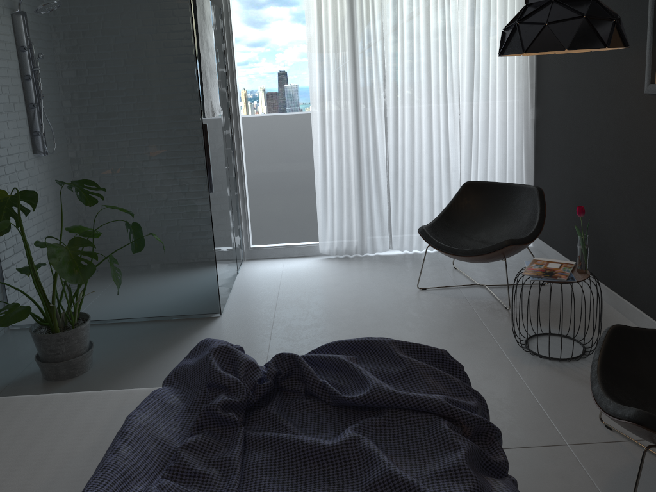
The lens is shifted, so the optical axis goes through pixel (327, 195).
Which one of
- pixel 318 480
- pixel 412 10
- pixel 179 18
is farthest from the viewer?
pixel 412 10

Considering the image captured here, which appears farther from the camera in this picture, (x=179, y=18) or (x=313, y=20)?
(x=313, y=20)

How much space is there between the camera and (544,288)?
393 cm

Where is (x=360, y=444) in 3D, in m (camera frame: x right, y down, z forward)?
(0.08, 0.64, 1.45)

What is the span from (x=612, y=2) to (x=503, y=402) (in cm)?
241

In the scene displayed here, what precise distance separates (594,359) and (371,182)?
2.77 meters

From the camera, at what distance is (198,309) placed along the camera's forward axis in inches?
148

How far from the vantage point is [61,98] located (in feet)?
11.4

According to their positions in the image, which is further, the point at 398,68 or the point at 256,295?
the point at 398,68

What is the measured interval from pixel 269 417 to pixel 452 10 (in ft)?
12.3

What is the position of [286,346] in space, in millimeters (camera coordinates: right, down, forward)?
(-240, 875, 3283)

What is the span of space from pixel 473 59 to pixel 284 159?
5.72 ft

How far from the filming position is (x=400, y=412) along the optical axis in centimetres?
157

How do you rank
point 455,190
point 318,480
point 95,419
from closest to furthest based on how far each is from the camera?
1. point 318,480
2. point 95,419
3. point 455,190

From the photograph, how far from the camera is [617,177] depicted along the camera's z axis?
3427mm

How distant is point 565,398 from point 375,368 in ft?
4.33

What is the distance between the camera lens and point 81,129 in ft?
11.5

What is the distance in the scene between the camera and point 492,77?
462 cm

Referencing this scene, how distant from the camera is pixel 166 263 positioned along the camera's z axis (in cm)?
369

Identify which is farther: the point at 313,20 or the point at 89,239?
the point at 313,20

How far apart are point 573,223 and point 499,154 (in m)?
0.94

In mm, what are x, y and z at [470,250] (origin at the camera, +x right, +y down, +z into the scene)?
(914, 355, 3630)

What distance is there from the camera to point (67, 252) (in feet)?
8.66
